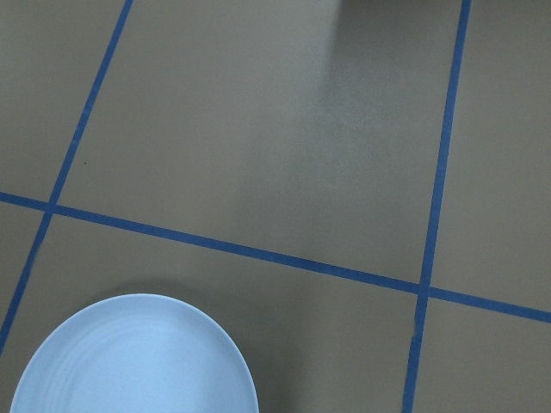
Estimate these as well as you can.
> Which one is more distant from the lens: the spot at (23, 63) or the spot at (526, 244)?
the spot at (23, 63)
